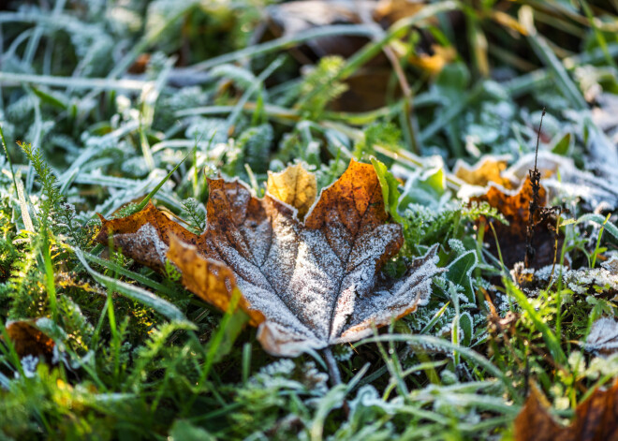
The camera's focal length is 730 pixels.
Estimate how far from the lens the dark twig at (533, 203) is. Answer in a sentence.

The z-distance from the camera to the dark twig at (533, 203) is 282 millimeters.

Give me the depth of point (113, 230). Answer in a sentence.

From where the picture was taken, point (113, 230) is about 276 millimeters away.

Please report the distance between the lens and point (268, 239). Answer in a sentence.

Point (268, 239) has a depth from the camera of 281 millimeters.

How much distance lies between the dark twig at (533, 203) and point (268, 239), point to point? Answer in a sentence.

Point (268, 239) lies at a distance from the dark twig at (533, 203) of about 103 millimeters.

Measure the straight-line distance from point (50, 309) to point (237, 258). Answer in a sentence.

The straight-line distance between point (50, 309) and point (237, 258) is 68 millimeters.

